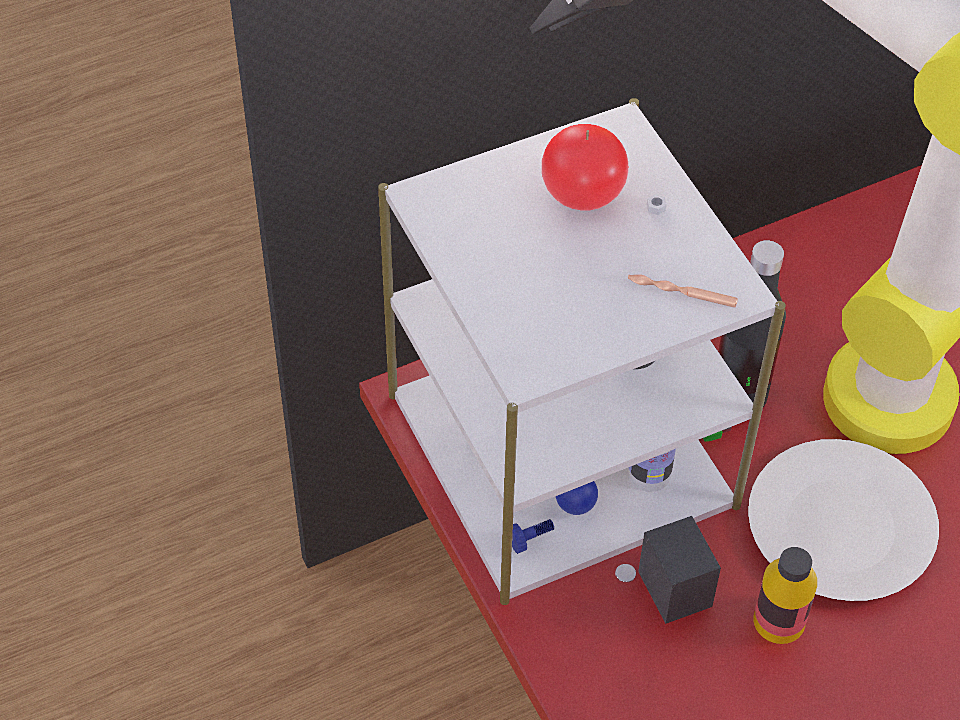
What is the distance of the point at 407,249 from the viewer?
7.423ft

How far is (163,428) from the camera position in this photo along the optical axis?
2859mm

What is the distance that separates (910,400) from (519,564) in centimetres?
43.6

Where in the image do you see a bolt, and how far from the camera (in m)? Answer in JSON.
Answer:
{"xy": [528, 534], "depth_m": 1.847}

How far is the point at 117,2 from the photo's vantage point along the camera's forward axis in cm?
342.1

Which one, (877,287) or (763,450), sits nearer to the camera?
(877,287)

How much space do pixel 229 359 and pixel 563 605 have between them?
1.225m

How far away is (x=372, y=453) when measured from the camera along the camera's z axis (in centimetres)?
256.5

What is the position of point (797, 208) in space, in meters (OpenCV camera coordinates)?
(0.438, -0.209, 2.597)

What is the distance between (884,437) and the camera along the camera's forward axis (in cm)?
192.1

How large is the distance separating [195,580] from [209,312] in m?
0.490

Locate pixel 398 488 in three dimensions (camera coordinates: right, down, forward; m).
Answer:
(-0.115, 0.182, 2.664)

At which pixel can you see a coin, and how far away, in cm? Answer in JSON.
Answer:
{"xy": [625, 573], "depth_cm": 185.5}

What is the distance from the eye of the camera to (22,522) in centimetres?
275.7

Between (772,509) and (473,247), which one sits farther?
(772,509)

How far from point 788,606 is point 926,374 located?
271 mm

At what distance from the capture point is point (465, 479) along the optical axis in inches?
75.09

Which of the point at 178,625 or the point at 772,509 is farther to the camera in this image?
the point at 178,625

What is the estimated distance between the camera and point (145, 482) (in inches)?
110.26
